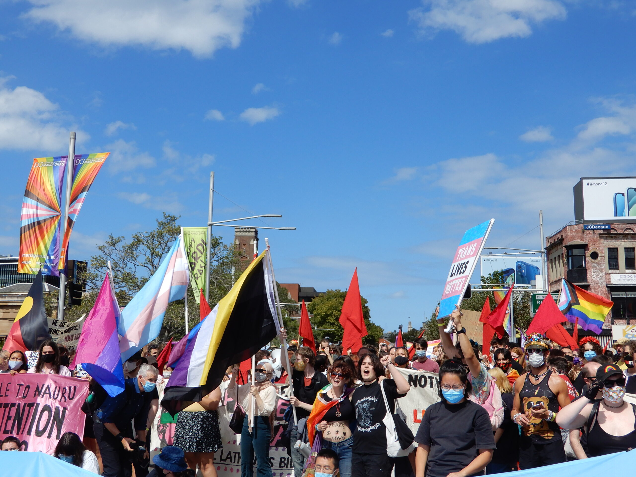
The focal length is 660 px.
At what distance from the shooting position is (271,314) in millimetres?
7539

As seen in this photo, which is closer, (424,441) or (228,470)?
(424,441)

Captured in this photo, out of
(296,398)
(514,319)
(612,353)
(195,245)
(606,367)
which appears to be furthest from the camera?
(514,319)

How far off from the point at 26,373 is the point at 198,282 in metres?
9.67

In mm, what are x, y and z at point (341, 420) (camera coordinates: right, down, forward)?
(255, 1962, 7098)

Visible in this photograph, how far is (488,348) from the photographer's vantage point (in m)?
16.0

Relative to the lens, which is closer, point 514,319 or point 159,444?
point 159,444

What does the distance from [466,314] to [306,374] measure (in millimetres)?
12467

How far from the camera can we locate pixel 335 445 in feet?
23.0

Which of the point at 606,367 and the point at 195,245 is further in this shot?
the point at 195,245

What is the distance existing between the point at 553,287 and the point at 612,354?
57.1 m

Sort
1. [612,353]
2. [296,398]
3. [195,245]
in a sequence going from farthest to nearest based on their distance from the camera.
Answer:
[195,245]
[612,353]
[296,398]

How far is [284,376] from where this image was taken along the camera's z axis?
34.5 feet

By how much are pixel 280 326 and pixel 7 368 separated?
5.02 metres

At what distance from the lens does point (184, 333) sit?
3288 cm

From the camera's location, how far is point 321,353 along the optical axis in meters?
12.4

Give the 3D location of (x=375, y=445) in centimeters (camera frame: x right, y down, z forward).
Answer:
(57, 205, 655)

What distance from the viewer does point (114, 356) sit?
7.82m

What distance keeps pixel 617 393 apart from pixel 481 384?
4.89ft

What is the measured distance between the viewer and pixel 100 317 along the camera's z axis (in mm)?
8203

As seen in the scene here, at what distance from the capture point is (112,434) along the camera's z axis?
7.80 metres

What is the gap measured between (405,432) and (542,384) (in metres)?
1.45

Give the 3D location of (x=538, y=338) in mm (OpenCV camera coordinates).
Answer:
(2428, 1101, 7270)
